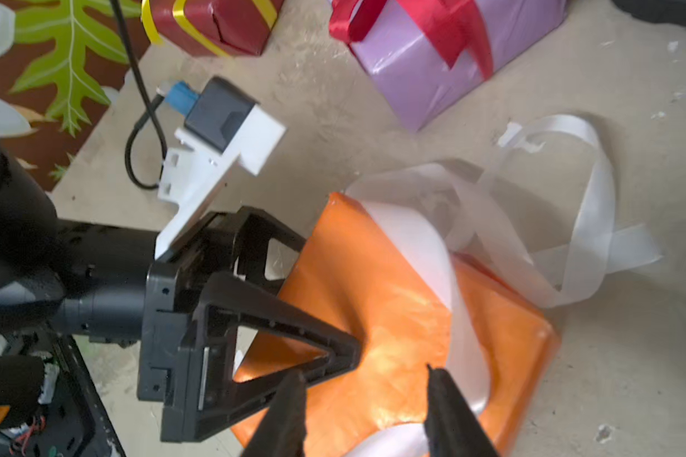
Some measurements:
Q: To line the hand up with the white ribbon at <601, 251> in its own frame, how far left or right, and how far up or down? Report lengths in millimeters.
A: 141 right; 49 down
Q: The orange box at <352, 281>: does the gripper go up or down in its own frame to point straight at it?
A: down
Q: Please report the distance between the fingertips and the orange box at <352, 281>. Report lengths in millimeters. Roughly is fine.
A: 106
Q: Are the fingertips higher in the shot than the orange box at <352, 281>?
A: no
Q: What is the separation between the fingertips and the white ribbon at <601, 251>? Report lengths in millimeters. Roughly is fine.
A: 192
